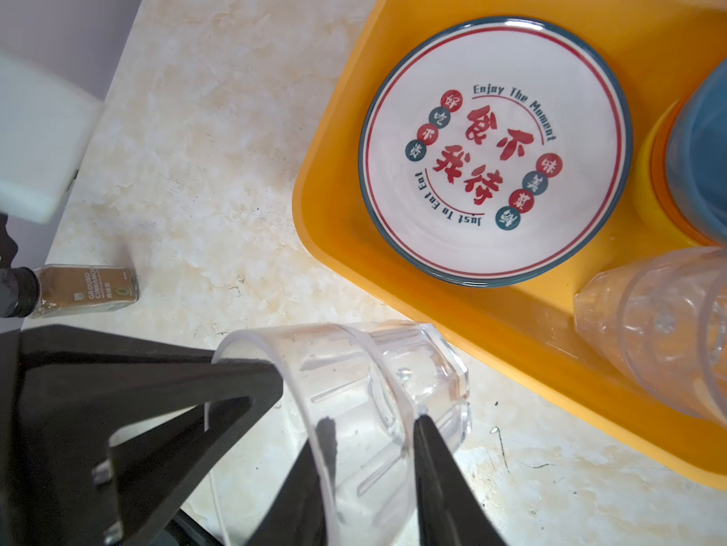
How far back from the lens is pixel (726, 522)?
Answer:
It's 221mm away.
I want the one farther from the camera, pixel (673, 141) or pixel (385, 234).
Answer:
Pixel (385, 234) is further away.
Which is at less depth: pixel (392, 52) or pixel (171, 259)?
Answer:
Pixel (392, 52) is closer.
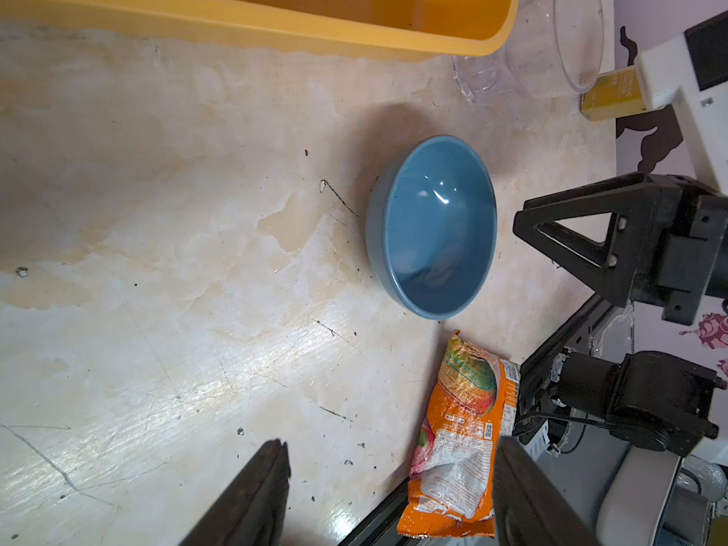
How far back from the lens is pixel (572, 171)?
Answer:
It's 443mm away.
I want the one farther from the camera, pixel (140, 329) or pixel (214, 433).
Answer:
Pixel (214, 433) is further away.
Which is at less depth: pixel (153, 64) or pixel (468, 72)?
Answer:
Pixel (153, 64) is closer.
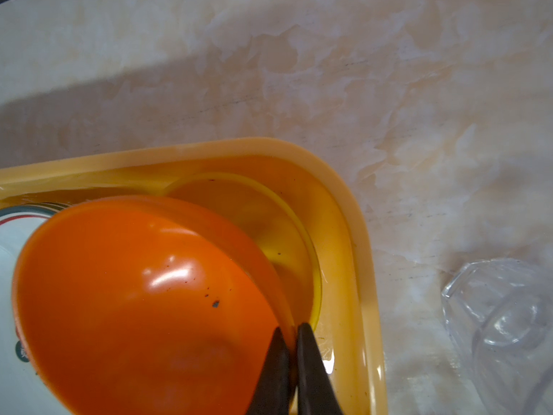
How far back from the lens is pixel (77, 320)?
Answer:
It's 118mm away.
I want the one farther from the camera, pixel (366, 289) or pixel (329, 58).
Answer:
Pixel (329, 58) is further away.
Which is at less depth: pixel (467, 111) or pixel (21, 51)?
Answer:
Pixel (467, 111) is closer.
